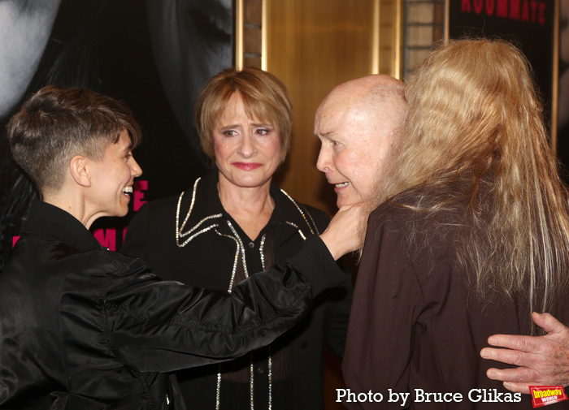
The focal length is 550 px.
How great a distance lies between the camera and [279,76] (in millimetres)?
3312

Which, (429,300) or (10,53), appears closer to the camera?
(429,300)

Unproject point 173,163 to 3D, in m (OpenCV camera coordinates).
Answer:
(-0.58, -0.22, 2.88)

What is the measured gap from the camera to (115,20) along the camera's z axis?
254 centimetres

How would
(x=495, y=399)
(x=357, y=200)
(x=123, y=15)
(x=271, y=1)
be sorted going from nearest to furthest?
1. (x=495, y=399)
2. (x=357, y=200)
3. (x=123, y=15)
4. (x=271, y=1)

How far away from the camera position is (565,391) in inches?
57.5

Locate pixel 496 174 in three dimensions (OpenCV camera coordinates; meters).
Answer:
(0.52, -0.08, 1.35)

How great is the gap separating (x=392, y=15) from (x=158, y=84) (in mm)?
1827

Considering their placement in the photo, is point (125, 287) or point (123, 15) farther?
point (123, 15)

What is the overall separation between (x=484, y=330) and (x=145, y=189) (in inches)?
75.1

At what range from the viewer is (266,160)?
8.08 feet

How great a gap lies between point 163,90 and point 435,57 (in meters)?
1.67

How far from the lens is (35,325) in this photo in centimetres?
141

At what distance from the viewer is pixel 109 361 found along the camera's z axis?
57.6 inches

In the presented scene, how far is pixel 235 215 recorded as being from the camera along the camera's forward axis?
2467mm

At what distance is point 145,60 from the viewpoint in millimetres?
2691

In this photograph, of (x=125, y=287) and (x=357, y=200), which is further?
(x=357, y=200)

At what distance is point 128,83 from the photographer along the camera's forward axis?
2.62 meters

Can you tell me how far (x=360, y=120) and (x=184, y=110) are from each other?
4.19 feet

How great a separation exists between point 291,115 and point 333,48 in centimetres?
118

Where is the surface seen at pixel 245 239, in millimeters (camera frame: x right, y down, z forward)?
(-168, 149, 2344)

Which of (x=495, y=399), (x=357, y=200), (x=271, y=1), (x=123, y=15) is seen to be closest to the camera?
(x=495, y=399)

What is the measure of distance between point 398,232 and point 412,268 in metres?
0.09
